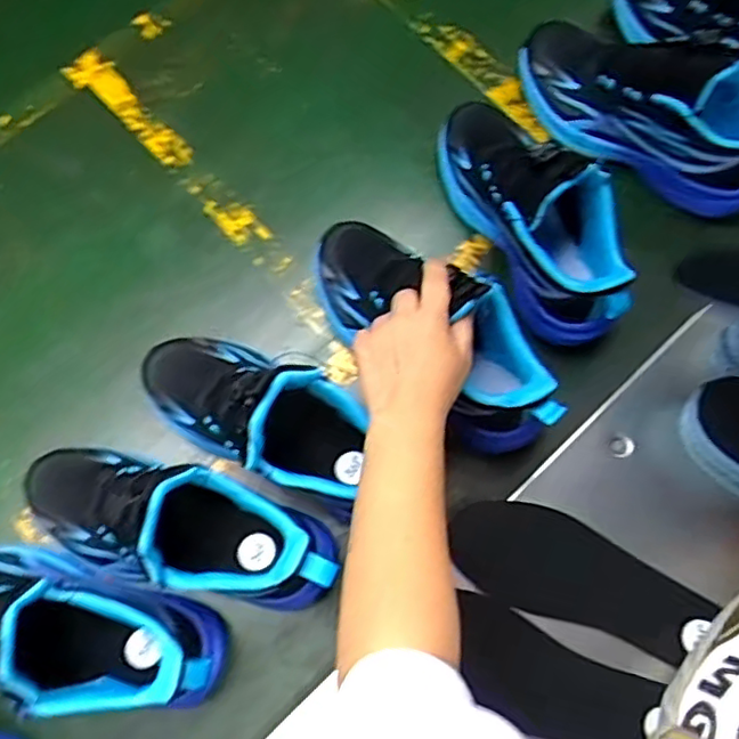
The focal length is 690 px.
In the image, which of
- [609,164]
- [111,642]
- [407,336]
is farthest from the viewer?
[609,164]

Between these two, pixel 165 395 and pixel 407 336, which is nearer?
pixel 407 336

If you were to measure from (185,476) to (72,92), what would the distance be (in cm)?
46.0

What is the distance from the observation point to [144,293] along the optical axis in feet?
2.137

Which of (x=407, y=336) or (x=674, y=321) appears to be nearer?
(x=407, y=336)

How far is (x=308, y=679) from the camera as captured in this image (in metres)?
0.530

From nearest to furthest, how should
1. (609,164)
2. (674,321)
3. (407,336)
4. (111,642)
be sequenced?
(407,336), (111,642), (674,321), (609,164)

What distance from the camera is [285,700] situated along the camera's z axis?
52.3cm

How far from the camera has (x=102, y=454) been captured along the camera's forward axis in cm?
55.3

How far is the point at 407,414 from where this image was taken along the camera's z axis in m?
0.433

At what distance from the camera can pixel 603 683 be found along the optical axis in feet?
1.706

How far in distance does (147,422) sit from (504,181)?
1.189 ft

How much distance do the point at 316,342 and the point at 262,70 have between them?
0.929 feet

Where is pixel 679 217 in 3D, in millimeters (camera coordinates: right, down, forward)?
(288, -142, 645)

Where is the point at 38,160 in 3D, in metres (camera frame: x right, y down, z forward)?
(-0.325, -0.205, 0.681)

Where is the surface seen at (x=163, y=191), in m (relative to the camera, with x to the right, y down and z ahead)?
(-0.200, -0.173, 0.673)

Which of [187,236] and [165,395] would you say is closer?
[165,395]

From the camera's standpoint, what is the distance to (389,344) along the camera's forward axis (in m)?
0.468

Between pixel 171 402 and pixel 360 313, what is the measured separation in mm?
171

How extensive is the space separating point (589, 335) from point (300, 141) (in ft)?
1.066

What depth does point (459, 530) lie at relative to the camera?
54.6cm

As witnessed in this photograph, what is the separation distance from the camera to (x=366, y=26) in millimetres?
711

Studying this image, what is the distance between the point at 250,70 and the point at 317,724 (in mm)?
586
